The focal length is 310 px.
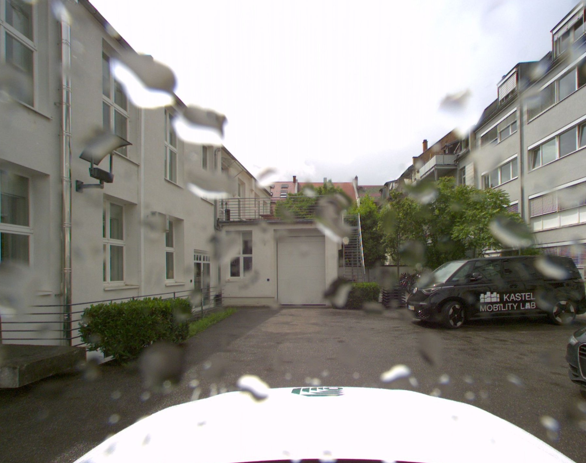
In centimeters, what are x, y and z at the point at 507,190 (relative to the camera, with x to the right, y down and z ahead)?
(1493, -273, 2143)

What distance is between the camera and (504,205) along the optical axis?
1902 cm

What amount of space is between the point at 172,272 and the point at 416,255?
19.7 meters

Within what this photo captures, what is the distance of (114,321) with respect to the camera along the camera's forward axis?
5.15 metres

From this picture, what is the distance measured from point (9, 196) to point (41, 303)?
233cm

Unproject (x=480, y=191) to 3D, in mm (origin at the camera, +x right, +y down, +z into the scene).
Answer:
(13267, -2698, 21806)

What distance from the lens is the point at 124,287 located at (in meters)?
8.85

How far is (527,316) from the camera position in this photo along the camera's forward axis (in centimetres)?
781

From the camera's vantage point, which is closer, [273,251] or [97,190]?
[97,190]

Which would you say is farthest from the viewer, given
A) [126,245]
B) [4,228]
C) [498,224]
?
[498,224]

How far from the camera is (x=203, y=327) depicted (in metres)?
8.32

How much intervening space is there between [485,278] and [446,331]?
6.08 feet

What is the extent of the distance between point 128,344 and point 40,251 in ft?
11.2

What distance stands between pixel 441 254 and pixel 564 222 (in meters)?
6.61

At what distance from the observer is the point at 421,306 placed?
8.27 meters

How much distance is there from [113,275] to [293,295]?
8.16 metres

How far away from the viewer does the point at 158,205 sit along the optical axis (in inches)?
426

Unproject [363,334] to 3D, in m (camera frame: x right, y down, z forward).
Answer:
(1.68, 2.44, 7.22)

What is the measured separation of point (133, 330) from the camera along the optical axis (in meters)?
5.05

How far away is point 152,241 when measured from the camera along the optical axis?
34.1 ft

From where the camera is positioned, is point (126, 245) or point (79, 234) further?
point (126, 245)

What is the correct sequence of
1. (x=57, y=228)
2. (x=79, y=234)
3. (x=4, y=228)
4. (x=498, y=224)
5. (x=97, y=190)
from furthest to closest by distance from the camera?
(x=498, y=224)
(x=97, y=190)
(x=79, y=234)
(x=57, y=228)
(x=4, y=228)

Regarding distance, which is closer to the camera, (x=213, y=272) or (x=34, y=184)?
(x=34, y=184)
